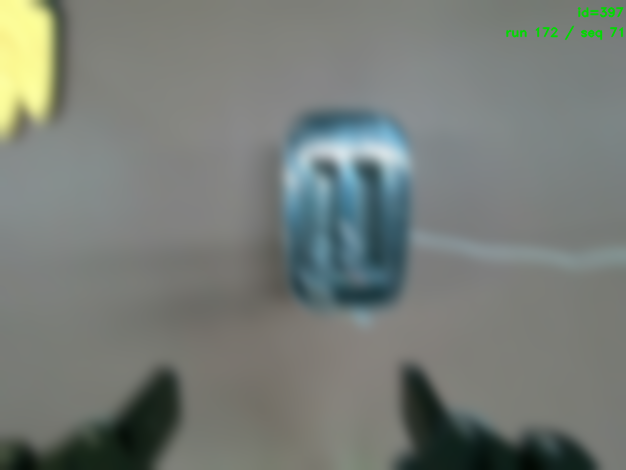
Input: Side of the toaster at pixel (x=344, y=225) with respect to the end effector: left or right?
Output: right
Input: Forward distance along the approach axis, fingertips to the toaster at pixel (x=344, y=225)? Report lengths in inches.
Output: 12.4 inches
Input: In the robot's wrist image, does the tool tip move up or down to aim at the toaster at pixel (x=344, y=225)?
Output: up
